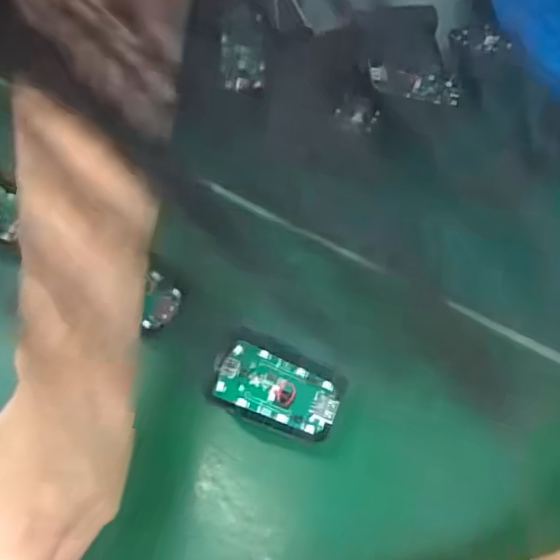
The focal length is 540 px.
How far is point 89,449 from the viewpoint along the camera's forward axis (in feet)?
0.796

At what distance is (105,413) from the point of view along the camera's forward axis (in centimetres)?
25.2

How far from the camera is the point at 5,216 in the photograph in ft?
1.231

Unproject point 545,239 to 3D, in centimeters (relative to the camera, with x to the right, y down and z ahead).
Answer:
(18.2, -2.8, 34.8)

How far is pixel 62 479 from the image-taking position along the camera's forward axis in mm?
230

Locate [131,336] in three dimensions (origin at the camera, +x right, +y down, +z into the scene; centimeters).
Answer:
(-6.8, 2.7, 26.7)

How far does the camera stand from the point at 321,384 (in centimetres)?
28.6

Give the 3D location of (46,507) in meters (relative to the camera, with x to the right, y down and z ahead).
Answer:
(-0.089, 0.089, 0.220)

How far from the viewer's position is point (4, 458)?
23.4cm

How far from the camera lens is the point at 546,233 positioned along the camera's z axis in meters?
0.348

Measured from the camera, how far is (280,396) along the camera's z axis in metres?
0.280

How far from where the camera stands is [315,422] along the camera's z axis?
10.94 inches
